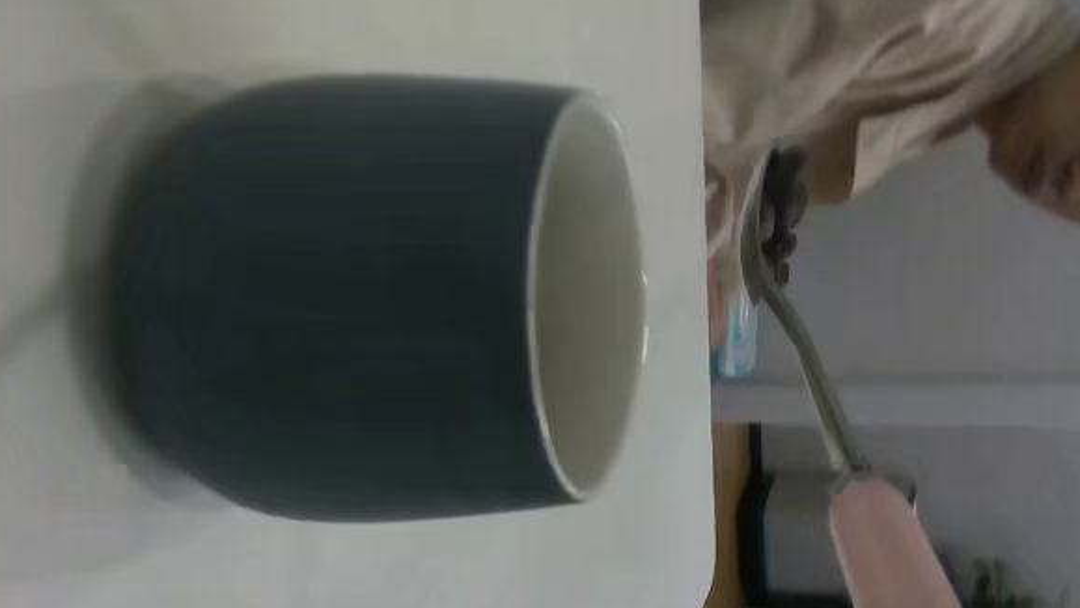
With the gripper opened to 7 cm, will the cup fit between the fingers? no
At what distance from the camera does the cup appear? It's 19.4 cm away.
